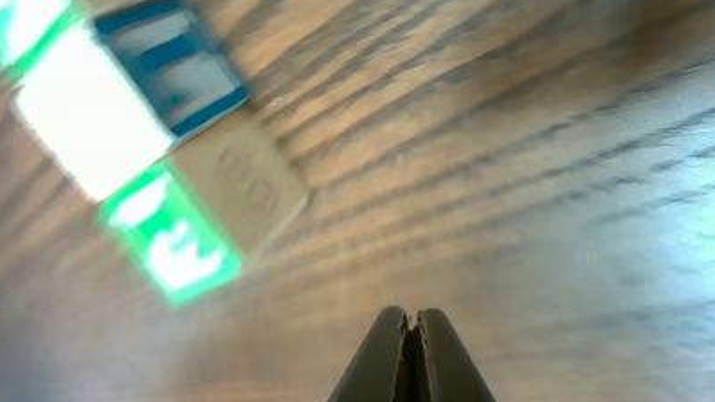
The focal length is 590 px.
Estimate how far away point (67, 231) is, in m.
0.200
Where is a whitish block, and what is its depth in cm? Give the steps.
Location: (231, 163)
Opposite edges: (206, 130), (282, 228)
Apparent span = √((282 − 206)² + (228 − 130)²) = 124 px
True span ≈ 2.9 cm
Depth = focal length × true span ÷ apparent span = 590 × 2.9 ÷ 124 = 13.8 cm
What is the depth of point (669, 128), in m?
0.113
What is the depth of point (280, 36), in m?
0.136
